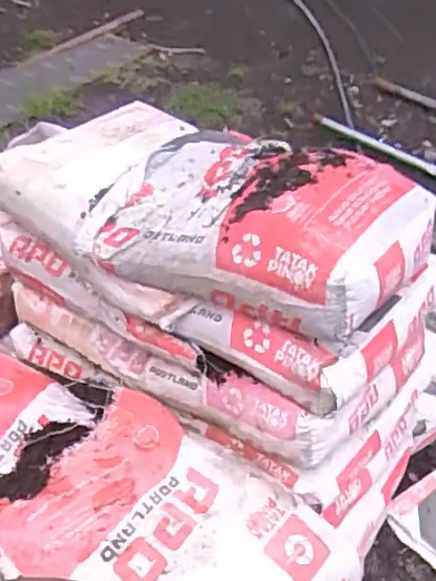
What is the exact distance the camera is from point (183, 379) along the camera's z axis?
1009 mm

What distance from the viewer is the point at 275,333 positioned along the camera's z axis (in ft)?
2.933

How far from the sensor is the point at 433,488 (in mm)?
1493

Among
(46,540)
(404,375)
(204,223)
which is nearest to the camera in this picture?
(46,540)

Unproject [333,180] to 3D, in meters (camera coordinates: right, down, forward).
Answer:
(0.171, -0.157, 0.974)

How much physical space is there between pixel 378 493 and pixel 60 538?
1.929ft

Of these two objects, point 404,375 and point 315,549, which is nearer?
point 315,549

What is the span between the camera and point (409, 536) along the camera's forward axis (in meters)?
1.408

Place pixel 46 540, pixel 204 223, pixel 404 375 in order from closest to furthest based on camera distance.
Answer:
pixel 46 540 → pixel 204 223 → pixel 404 375

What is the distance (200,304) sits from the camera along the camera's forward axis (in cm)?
93.8

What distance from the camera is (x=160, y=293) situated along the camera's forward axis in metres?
0.956

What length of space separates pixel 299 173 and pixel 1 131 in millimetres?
2080

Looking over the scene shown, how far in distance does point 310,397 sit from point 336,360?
0.065 meters

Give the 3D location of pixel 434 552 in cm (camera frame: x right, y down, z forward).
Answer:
(49.5, 59.4, 136.7)

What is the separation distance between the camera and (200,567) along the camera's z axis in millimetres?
783

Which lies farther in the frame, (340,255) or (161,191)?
(161,191)

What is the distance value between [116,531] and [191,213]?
456mm

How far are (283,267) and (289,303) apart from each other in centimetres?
4.8

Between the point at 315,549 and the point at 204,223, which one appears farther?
the point at 204,223

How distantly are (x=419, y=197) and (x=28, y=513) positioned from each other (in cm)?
74.7

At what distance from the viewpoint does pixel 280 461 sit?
0.955m

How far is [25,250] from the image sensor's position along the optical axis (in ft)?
3.784

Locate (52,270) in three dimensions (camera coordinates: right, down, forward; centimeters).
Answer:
(-27.6, -2.9, 112.7)
